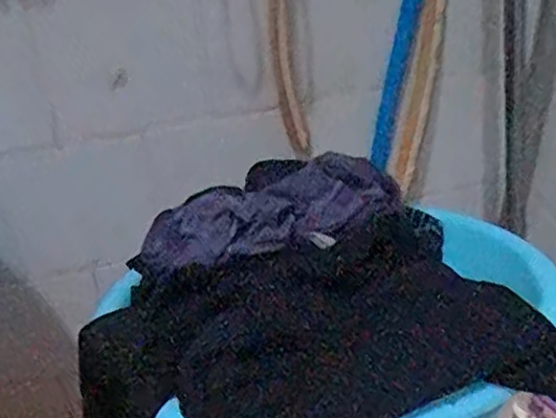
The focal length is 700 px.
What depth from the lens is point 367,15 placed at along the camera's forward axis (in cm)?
68.9

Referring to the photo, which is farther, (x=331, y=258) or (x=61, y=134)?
(x=61, y=134)

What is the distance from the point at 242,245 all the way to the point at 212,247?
25mm

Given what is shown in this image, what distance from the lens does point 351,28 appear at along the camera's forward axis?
2.276 ft

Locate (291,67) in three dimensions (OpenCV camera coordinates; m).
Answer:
(0.014, -0.141, 0.700)

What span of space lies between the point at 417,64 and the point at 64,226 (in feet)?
1.315

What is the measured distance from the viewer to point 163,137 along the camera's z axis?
2.326 feet

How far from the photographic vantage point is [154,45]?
0.624 meters

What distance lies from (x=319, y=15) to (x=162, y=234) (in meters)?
0.274

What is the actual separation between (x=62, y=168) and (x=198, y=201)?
180mm

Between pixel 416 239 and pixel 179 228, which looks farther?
pixel 416 239

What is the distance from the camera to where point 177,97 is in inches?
26.96

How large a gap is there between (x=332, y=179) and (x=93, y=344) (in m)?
0.238

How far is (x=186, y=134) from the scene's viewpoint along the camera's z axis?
722 millimetres

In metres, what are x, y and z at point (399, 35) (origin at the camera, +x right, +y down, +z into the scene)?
(0.121, -0.173, 0.704)

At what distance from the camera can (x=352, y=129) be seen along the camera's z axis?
0.749m

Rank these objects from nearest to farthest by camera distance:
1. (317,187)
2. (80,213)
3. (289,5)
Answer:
(317,187) → (289,5) → (80,213)

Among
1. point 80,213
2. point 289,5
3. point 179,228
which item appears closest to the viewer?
point 179,228

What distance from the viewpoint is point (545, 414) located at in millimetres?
788

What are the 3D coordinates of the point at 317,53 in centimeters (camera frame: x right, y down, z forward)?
(4.0, -15.4, 70.0)

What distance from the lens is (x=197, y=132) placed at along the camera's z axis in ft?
2.373

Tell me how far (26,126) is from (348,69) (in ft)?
1.040
